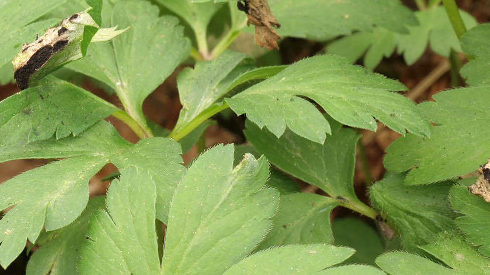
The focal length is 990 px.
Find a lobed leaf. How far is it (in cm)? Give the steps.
Location: (331, 95)
Edges: (227, 99), (411, 104)
Span in the image = sqrt((411 - 227)**2 + (104 - 99)**2) = 184 px
True span ~ 3.2 cm
Depth = focal length * true span / span in the image = 990 * 3.2 / 184 = 17.2 cm
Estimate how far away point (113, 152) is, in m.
0.170
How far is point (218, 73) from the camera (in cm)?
18.7
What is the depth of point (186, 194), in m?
0.160
